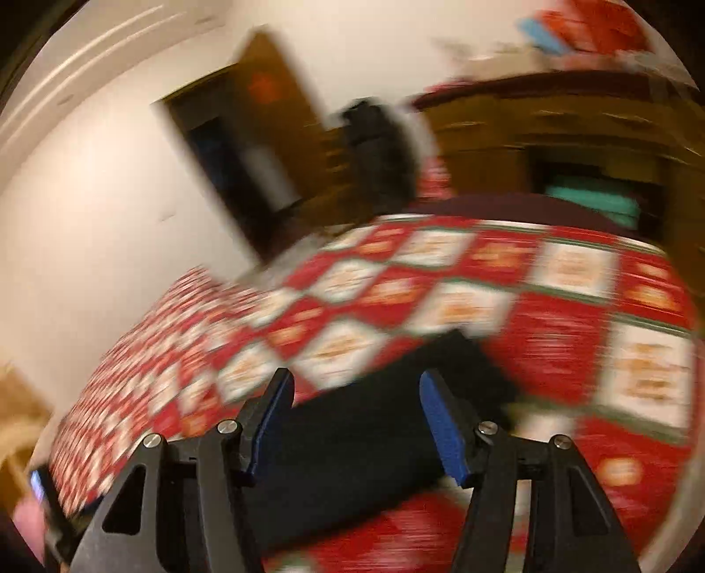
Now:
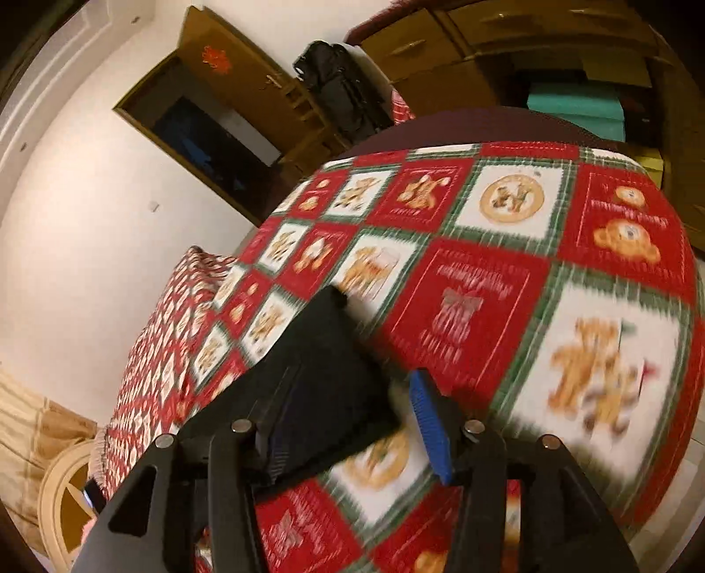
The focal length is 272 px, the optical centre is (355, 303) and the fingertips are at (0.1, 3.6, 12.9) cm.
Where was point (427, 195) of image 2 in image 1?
[509, 258]
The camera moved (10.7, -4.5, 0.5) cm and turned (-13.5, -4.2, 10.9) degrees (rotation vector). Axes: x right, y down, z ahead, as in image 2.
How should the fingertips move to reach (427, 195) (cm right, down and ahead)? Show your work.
Match in image 1: (509, 258)
Lens distortion: too large to triangulate
Depth ≈ 23.3 cm
Right of the camera ≈ 6.7 cm
Down from the camera ≈ -10.1 cm
From the fingertips = (right, down, depth) − fingertips = (6.7, -10.1, 23.3) − (0.1, 3.6, 12.9) = (6.6, -13.7, 10.4) cm
Between the fingers? no
